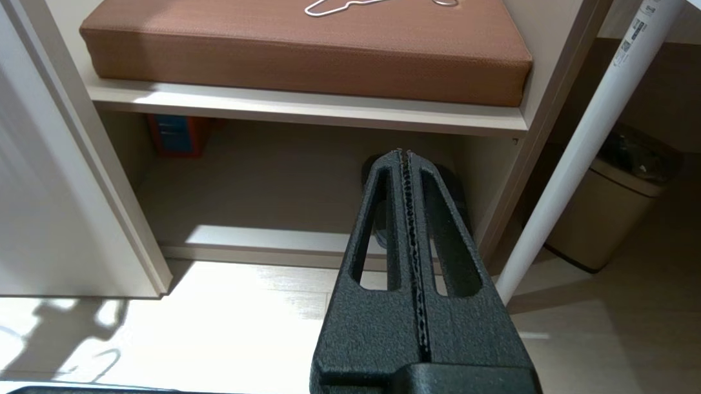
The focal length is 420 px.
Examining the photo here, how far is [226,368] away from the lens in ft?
2.63

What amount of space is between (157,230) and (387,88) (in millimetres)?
608

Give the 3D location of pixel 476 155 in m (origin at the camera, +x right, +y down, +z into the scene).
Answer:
(0.273, -0.091, 0.894)

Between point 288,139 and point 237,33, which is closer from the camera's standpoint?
point 237,33

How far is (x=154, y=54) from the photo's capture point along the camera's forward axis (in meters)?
0.64

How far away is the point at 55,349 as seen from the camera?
80.6 centimetres

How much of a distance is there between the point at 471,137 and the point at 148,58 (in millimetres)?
666

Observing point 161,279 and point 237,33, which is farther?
point 161,279

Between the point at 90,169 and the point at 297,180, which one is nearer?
the point at 90,169

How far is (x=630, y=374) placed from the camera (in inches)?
31.88

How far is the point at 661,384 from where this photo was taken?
0.80m

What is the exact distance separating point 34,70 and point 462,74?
574 millimetres

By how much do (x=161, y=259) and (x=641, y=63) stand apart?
2.814 feet

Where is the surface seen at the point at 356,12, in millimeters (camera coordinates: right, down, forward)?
(10, -305, 678)

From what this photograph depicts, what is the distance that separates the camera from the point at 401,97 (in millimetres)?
676

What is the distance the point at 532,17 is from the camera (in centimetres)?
63.3

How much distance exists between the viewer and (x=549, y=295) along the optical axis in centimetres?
92.0
